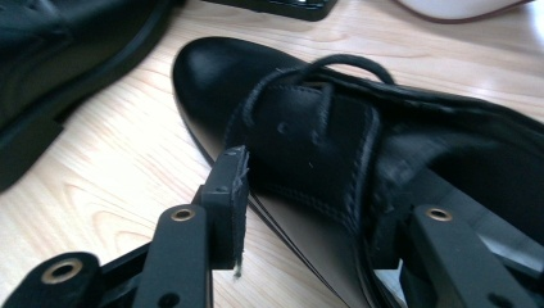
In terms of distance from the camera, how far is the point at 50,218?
217 millimetres

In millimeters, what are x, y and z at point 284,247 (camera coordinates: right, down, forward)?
(8, 55, 165)

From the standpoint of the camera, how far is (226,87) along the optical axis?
15.6 cm

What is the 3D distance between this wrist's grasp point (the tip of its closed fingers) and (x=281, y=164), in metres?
0.017

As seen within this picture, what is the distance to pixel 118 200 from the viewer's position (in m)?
0.210

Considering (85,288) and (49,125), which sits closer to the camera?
(85,288)

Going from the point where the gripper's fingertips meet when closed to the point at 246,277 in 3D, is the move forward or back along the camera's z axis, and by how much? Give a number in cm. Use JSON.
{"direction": "forward", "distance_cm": 4.9}

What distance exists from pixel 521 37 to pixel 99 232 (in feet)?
1.071

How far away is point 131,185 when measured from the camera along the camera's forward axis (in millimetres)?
213

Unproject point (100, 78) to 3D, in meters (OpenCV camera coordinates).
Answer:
(-0.162, -0.071, 0.263)

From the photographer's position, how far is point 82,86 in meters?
0.256

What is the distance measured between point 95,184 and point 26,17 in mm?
136

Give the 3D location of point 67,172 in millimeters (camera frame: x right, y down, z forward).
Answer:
(-174, 16, 236)

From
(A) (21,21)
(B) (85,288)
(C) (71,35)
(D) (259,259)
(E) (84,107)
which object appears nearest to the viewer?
(B) (85,288)

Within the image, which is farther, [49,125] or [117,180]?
[49,125]

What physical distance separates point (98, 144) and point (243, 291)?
182mm

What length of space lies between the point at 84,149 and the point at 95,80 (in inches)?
2.65

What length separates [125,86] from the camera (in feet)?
0.890

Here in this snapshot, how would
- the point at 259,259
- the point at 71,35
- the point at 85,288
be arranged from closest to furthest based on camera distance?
1. the point at 85,288
2. the point at 259,259
3. the point at 71,35

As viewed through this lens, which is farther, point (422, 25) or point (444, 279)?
point (422, 25)

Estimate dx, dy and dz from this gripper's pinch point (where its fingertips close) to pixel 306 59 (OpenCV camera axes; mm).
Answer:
(20, -84, 117)

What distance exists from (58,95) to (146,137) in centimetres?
9.4

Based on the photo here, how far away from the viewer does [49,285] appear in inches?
2.03

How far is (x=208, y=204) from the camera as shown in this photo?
0.243 ft

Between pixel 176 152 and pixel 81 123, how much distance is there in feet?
0.383

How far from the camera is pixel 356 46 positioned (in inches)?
8.77

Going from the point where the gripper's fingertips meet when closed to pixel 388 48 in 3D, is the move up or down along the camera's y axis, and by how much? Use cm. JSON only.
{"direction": "up", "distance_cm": 8.8}
